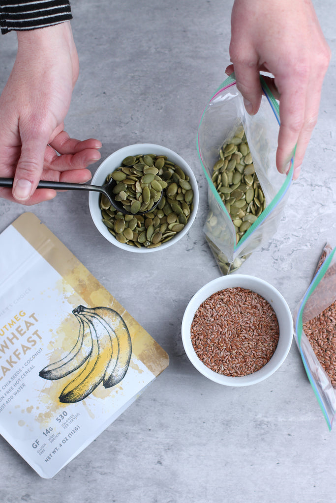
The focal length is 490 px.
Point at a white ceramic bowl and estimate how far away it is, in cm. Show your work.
Position in the image: (270, 299)
Opposite edges: (219, 278), (264, 378)
Size in the image = sqrt((264 - 219)**2 + (378 - 278)**2) = 110 px
Real size ~ 10.3 cm
Distance from the camera = focal length * real size / size in the image = 490 * 10.3 / 110 = 45.9 cm
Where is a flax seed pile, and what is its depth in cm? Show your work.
Position in the image: (234, 331)
Opposite edges: (214, 371), (255, 293)
Size in the image = sqrt((255 - 214)**2 + (371 - 293)**2) = 88 px
Real size ~ 8.5 cm
Distance from the camera = focal length * real size / size in the image = 490 * 8.5 / 88 = 47.3 cm
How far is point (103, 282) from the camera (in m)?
0.504
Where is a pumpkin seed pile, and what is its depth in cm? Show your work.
Position in the image: (238, 183)
Opposite edges: (238, 127), (244, 233)
Size in the image = sqrt((244 - 238)**2 + (233 - 127)**2) = 106 px
Real size ~ 10.2 cm
Distance from the camera = focal length * real size / size in the image = 490 * 10.2 / 106 = 47.2 cm
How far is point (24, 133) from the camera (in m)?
0.428
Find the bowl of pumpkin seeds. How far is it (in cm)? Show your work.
Position in the image: (142, 194)
Opposite edges: (127, 250), (163, 147)
Size in the image = sqrt((163 - 127)**2 + (250 - 147)**2) = 109 px
Real size ~ 10.4 cm
Distance from the camera = focal length * real size / size in the image = 490 * 10.4 / 109 = 46.8 cm
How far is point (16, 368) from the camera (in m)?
0.493
